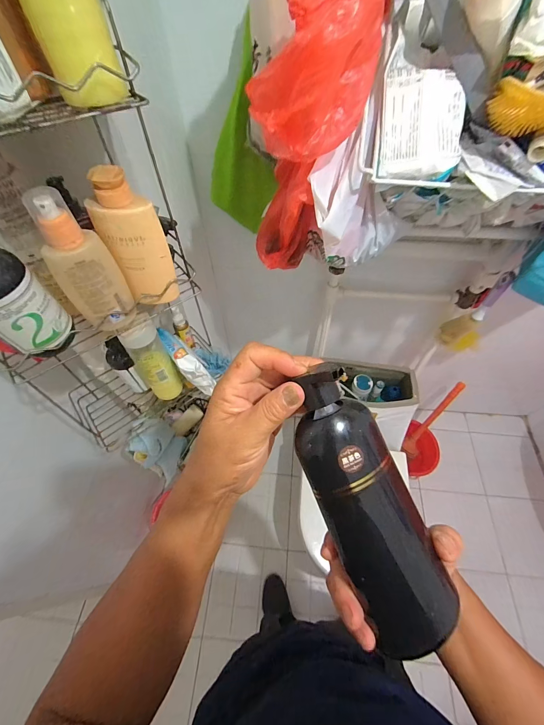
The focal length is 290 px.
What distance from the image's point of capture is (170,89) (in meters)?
0.557

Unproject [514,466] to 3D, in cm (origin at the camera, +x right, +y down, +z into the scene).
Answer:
(124.0, 53.1, 150.6)

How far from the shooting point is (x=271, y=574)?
1252 mm

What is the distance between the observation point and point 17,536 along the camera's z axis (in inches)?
25.67

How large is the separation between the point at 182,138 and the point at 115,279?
0.445m

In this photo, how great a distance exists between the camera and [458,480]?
1457 mm

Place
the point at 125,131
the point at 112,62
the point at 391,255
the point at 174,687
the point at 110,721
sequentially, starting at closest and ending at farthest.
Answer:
the point at 110,721, the point at 112,62, the point at 125,131, the point at 391,255, the point at 174,687

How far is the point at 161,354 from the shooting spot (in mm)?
521

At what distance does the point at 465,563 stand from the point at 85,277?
174.0 cm

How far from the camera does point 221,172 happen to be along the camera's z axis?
61.5 centimetres

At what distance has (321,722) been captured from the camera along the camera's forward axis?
0.815 feet

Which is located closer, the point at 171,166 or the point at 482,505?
the point at 171,166

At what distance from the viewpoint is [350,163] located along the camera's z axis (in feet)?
1.161

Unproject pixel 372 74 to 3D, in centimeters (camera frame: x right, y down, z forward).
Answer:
(9.9, -28.6, 29.2)

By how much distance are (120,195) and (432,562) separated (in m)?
0.453

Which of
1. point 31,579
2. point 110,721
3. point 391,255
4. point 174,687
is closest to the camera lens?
point 110,721

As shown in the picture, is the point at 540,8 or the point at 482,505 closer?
the point at 540,8

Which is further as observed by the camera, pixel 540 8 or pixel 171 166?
pixel 171 166

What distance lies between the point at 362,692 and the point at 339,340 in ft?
3.283

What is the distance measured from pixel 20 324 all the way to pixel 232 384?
26.8cm

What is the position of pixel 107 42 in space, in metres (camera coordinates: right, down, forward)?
(-0.142, -0.276, 0.254)

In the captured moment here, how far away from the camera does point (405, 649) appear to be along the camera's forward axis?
23.3 cm

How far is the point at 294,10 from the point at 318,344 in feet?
3.023
